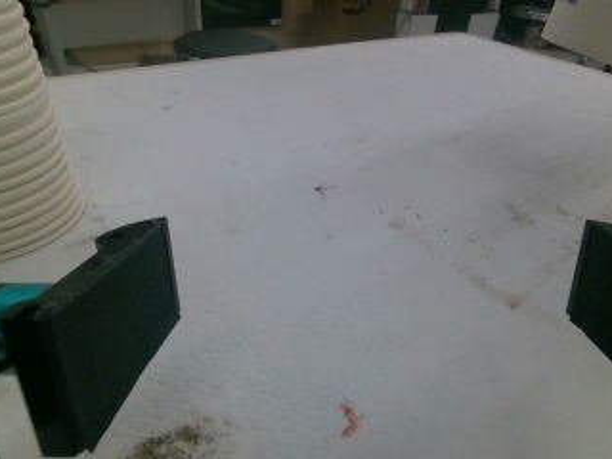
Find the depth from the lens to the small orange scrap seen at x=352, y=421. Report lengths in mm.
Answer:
approximately 131 millimeters
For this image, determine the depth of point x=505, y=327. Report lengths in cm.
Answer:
approximately 16.5 centimeters
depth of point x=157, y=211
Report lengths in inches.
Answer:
approximately 8.5 inches
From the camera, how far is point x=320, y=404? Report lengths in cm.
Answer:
approximately 13.5 centimeters
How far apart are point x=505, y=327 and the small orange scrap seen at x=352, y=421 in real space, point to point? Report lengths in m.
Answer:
approximately 0.078 meters
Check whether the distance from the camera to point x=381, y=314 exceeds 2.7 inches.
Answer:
yes
